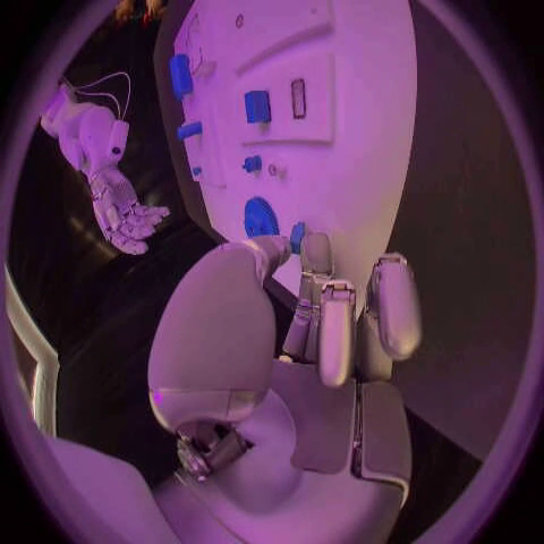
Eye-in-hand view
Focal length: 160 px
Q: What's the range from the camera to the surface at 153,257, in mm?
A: Looks like 1018 mm.
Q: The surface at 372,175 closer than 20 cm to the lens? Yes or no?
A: yes
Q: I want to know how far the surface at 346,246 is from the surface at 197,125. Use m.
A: About 0.250 m apart.
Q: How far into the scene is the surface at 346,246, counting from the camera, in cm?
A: It's 12.6 cm away.
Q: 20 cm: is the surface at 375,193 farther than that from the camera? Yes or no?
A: no
